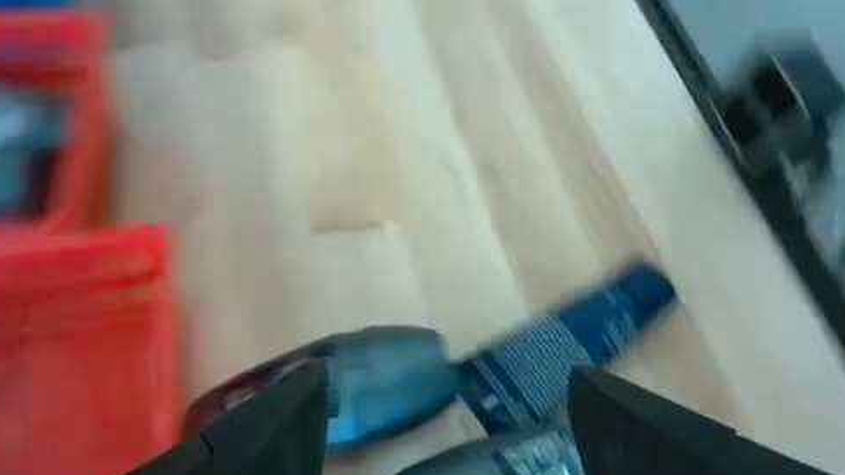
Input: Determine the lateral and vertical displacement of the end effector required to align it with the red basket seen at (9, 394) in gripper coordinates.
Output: Left: 18.6cm / down: 7.6cm
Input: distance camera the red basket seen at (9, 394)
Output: Approximately 25.1cm
